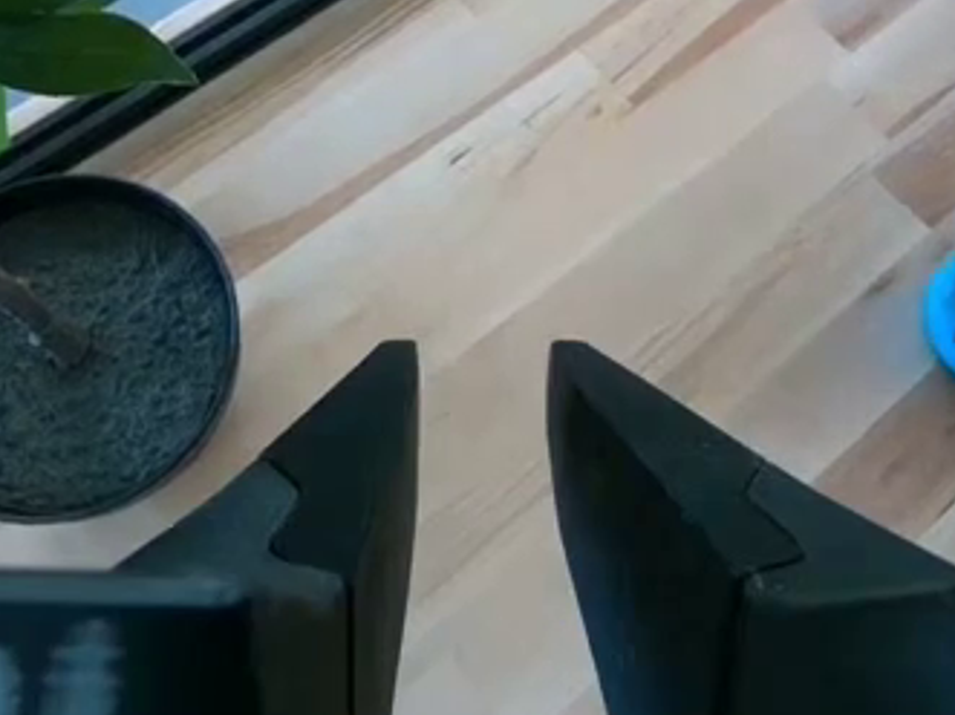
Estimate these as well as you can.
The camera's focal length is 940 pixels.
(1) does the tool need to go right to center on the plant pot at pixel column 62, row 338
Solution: no
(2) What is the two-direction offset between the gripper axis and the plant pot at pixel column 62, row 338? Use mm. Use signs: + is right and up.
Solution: (-127, -86)
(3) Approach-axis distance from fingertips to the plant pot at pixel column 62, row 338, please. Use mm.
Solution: 182
